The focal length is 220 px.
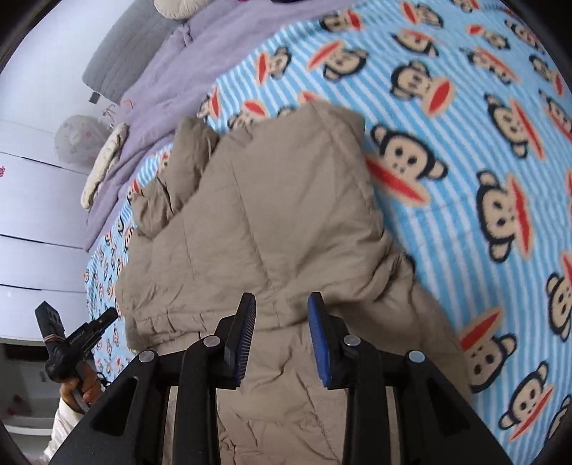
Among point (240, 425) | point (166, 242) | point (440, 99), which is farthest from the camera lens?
point (166, 242)

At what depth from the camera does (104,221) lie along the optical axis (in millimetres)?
684

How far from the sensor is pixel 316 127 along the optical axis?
5.96 inches

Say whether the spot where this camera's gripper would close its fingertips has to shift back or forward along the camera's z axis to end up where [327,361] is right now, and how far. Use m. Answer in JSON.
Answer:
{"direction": "back", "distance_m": 0.060}

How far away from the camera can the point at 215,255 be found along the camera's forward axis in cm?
20.5

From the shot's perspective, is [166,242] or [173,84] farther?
[173,84]

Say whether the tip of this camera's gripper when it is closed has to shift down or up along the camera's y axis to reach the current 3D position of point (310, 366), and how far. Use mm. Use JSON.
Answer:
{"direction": "down", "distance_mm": 67}

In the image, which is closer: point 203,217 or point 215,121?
point 203,217

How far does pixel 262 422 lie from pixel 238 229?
0.654 feet

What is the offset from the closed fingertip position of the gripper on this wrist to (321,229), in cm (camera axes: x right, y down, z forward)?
(2.6, -4.6, 1.4)

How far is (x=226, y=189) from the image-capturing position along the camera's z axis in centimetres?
21.2

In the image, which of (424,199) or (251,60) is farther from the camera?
(251,60)

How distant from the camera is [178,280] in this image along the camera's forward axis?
24.3 cm

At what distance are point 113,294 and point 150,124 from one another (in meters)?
0.52

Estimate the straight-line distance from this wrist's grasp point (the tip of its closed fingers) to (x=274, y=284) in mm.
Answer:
44

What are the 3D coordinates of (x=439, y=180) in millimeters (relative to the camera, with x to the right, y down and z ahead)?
(138, -56, 148)

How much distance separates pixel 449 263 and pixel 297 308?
13.0cm

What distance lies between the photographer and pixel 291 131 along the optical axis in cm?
16.4

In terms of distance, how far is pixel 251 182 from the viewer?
0.19 m

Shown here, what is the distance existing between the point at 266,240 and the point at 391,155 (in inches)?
5.45

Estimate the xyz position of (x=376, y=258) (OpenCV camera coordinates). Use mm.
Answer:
(61, 9, 130)

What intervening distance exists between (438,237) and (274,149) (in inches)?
6.18

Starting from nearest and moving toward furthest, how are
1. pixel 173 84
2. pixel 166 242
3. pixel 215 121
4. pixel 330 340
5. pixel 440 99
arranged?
pixel 330 340 < pixel 440 99 < pixel 166 242 < pixel 215 121 < pixel 173 84

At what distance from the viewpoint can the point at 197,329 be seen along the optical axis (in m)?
0.24

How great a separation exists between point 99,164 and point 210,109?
0.72 m

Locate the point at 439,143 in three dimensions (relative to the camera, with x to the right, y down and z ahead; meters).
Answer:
(0.148, -0.093, 0.149)

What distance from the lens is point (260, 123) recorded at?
9.13 inches
